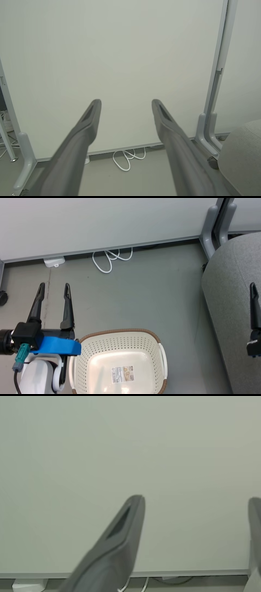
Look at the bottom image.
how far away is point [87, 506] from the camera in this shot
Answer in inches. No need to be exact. 30 in
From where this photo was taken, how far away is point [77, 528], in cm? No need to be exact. 80 cm
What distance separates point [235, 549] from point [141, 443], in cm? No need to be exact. 40 cm
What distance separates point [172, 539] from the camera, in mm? 754 mm
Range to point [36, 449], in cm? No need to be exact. 73 cm
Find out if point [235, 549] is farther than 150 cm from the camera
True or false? false
